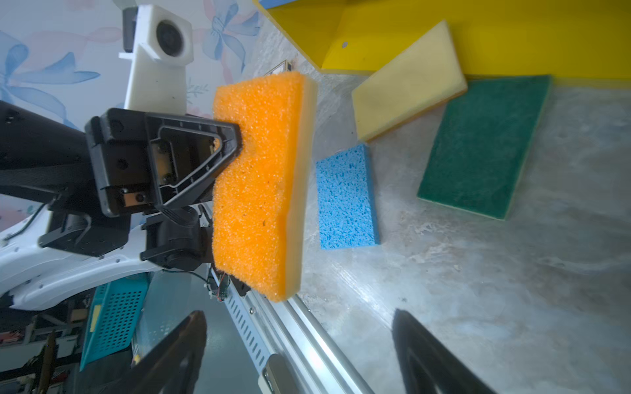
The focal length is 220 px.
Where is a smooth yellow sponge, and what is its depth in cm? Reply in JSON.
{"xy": [421, 78], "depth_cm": 22.7}
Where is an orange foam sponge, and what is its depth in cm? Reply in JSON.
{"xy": [259, 192], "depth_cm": 12.8}
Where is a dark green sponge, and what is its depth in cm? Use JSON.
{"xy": [491, 118], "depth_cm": 19.6}
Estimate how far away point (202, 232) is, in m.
0.398
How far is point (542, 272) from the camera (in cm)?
17.3
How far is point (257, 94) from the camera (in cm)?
12.4
